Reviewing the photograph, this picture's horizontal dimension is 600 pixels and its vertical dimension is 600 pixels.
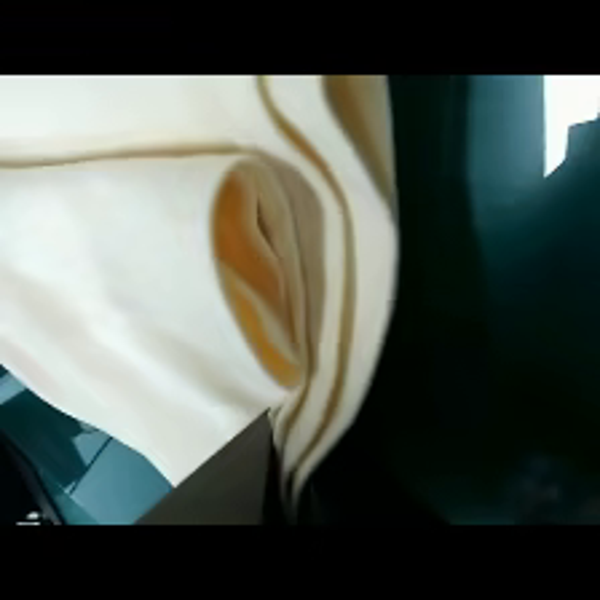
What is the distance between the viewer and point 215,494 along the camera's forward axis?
115 mm

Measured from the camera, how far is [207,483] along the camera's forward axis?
0.391ft

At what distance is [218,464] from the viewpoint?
0.128m

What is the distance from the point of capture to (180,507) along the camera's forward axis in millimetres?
110
